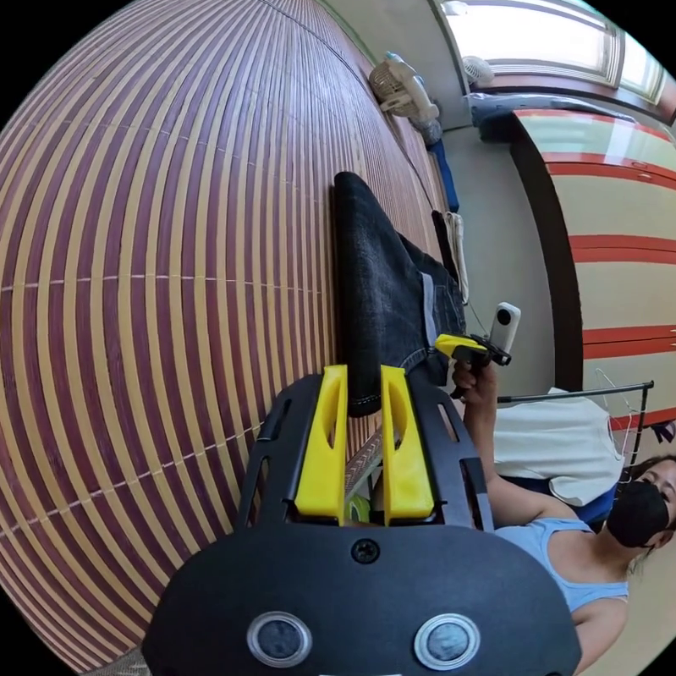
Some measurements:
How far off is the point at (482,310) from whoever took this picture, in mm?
Relative to the camera, the point at (482,310) sits at a depth of 1953 mm.
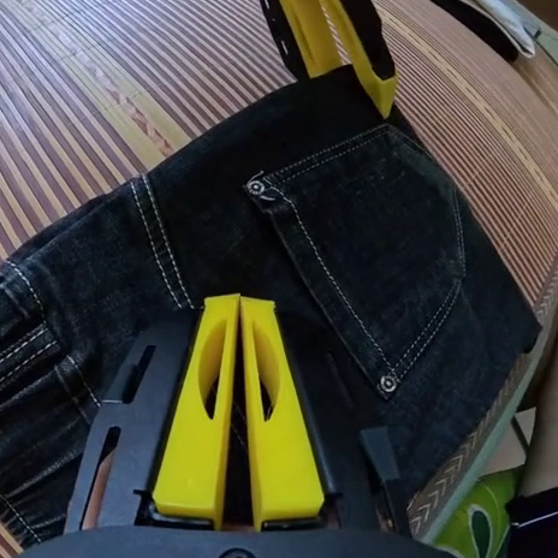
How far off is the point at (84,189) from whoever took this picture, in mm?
Relative to the camera, the point at (84,189) sits at a depth of 241 mm.
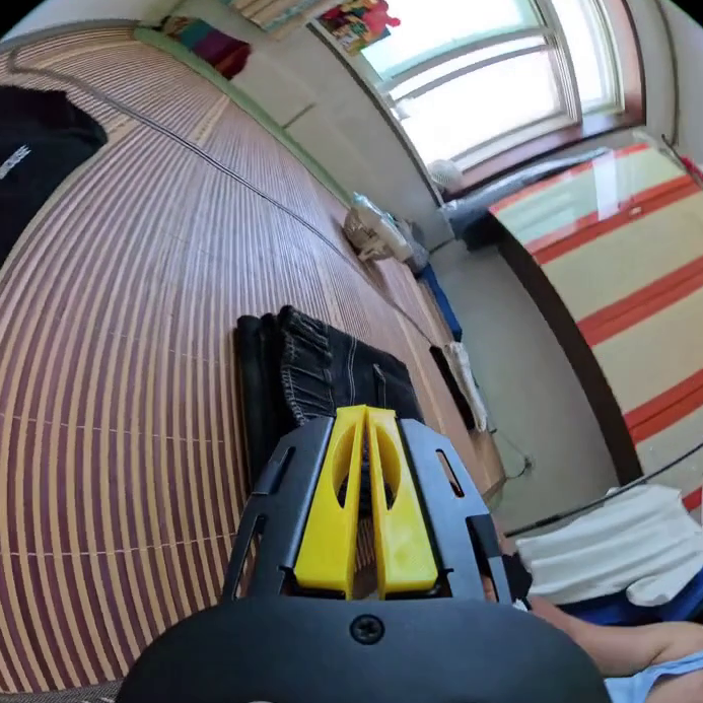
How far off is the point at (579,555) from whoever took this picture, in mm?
Relative to the camera, the point at (579,555) sits at a depth of 694 mm.
